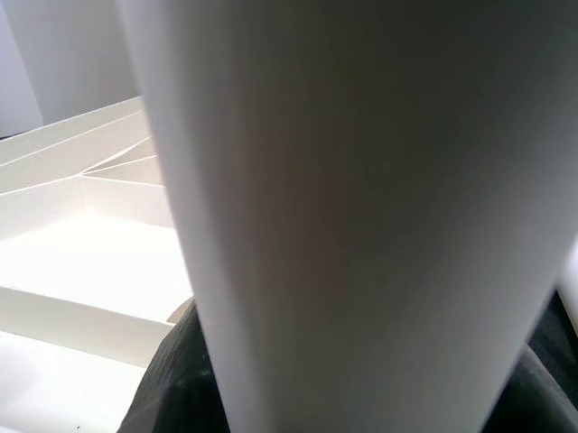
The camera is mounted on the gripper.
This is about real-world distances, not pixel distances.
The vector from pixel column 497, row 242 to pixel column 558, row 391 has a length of 3.0 cm.
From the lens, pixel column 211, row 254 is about 5.9 cm away.
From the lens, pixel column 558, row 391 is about 6.0 cm away.
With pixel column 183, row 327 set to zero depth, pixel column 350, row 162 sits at -2.3 cm.
